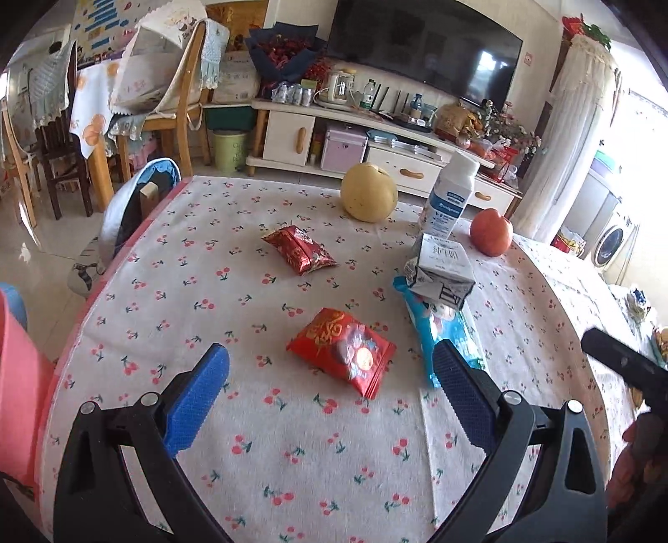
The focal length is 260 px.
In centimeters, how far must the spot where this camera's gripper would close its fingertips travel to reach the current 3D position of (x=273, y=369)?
7.3

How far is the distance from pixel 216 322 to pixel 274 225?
15.2 centimetres

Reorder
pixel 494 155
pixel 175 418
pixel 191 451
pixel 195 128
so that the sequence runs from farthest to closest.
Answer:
pixel 494 155 → pixel 195 128 → pixel 191 451 → pixel 175 418

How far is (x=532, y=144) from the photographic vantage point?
1169 mm

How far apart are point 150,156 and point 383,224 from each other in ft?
5.755

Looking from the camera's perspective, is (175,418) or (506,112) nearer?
(175,418)

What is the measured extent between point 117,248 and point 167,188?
0.181 meters

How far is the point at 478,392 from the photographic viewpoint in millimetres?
69

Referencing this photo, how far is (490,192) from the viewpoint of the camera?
1385mm

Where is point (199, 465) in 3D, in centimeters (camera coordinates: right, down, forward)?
(-8.3, 12.2, 11.3)

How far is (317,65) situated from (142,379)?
5.164ft

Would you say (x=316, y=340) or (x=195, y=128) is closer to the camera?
(x=316, y=340)

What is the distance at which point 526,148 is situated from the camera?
1.220 meters

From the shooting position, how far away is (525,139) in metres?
1.205

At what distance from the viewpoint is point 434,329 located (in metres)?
0.207

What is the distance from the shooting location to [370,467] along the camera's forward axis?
13.5 centimetres

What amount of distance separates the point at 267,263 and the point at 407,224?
227 mm

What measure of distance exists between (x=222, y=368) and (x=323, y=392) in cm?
9.7

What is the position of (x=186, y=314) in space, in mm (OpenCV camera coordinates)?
(-122, 36, 193)

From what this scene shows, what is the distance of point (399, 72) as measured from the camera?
3.733 ft

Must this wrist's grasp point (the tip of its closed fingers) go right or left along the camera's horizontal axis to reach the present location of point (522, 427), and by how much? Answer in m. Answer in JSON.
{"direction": "right", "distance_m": 0.055}

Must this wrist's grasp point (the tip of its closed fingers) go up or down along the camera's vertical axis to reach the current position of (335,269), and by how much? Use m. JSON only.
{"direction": "up", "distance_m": 0.039}

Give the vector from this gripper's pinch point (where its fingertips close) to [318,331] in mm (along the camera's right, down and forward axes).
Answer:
(-8, 8, 54)

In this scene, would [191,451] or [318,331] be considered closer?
[191,451]

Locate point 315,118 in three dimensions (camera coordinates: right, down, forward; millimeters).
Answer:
(-75, -790, 1144)

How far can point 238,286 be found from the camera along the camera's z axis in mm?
228

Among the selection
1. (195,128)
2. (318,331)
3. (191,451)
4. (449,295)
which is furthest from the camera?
(195,128)
